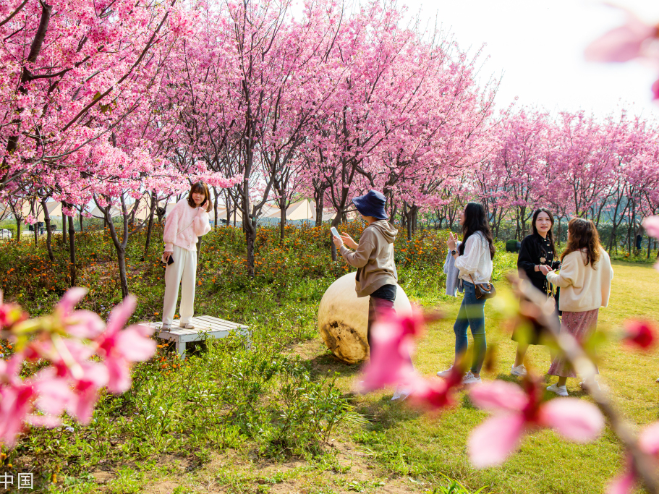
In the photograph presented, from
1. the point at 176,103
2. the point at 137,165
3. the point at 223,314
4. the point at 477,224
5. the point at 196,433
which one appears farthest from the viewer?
the point at 176,103

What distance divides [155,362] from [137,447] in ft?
4.32

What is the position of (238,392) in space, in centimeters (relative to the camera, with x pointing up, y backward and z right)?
(-134, -426, -84)

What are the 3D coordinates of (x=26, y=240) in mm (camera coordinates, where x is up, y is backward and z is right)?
(212, -14778, -9841)

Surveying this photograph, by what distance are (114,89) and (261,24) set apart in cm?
462

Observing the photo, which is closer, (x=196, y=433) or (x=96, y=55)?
(x=196, y=433)

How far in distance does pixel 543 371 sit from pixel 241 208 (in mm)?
6260

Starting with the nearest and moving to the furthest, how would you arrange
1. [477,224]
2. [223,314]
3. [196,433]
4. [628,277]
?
1. [196,433]
2. [477,224]
3. [223,314]
4. [628,277]

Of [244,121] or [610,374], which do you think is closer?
[610,374]

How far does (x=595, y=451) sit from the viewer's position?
368cm

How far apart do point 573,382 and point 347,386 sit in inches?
96.6

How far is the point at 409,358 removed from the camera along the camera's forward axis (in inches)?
15.6

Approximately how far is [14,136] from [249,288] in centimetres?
501

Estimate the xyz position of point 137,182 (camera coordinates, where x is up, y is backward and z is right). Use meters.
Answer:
(0.85, -6.05, -2.54)

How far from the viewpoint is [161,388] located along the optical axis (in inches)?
159

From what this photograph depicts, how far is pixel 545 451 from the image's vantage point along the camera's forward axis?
368 centimetres

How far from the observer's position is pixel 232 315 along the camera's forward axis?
7682 millimetres

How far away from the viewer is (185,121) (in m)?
9.76

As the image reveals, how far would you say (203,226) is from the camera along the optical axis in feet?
18.2

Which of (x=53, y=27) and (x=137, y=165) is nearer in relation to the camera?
(x=53, y=27)

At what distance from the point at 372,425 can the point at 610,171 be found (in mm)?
21149

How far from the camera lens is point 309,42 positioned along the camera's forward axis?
30.0 feet

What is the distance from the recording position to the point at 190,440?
350 cm
